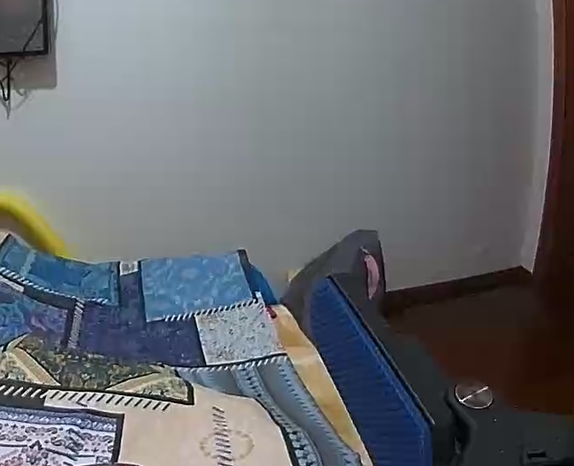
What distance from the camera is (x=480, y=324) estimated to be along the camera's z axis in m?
2.040

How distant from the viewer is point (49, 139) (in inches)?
59.86

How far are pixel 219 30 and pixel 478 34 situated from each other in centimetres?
101.1

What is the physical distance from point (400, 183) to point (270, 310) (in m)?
1.135

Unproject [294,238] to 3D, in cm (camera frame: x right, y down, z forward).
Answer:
(2.5, 1.8, 187.8)

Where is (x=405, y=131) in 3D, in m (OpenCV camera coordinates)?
(0.432, -0.337, 1.900)

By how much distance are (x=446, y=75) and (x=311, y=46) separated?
0.550 metres

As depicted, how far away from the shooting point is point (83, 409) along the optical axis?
20.87 inches

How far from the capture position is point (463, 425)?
0.098 metres

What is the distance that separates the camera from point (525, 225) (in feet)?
7.387

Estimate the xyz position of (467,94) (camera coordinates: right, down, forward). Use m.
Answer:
(0.705, -0.475, 1.948)

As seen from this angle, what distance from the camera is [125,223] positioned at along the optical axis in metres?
1.676

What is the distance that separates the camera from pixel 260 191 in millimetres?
1784

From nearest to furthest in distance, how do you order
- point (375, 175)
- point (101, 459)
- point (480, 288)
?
point (101, 459) → point (375, 175) → point (480, 288)

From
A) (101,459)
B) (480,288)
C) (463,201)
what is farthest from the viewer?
(480,288)

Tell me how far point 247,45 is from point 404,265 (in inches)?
39.87

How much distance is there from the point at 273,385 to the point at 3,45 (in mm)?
1214

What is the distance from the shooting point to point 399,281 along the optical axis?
2.094 meters

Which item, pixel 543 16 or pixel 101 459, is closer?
pixel 101 459

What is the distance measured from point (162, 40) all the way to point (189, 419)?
1.276 m

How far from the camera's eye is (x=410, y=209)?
200.6 cm

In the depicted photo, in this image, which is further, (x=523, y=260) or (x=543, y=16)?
(x=523, y=260)

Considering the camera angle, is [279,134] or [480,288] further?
[480,288]
